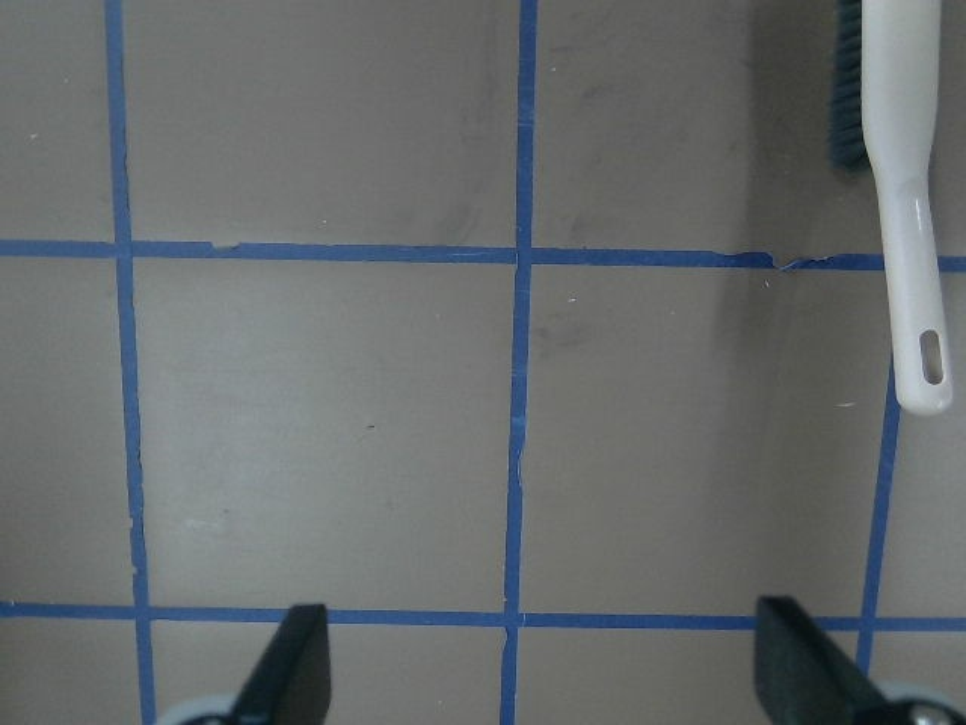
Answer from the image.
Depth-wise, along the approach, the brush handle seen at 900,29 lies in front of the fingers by 21.6 cm.
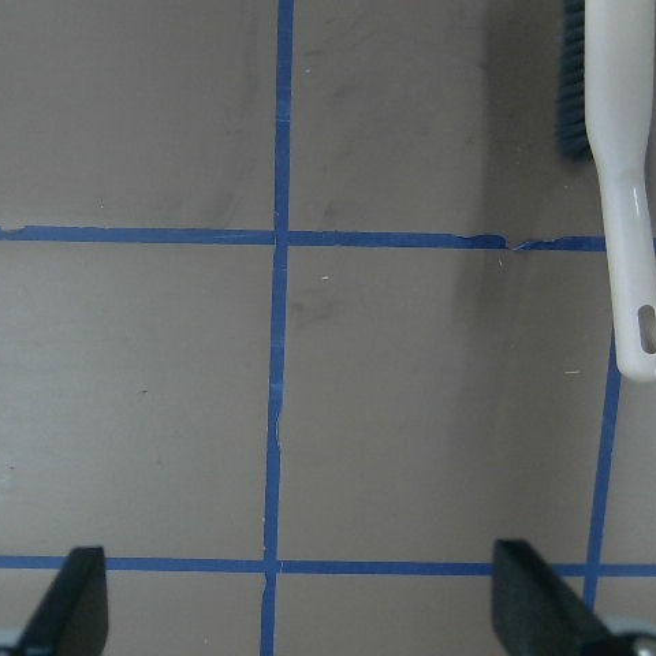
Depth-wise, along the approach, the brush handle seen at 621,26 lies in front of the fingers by 21.9 cm.
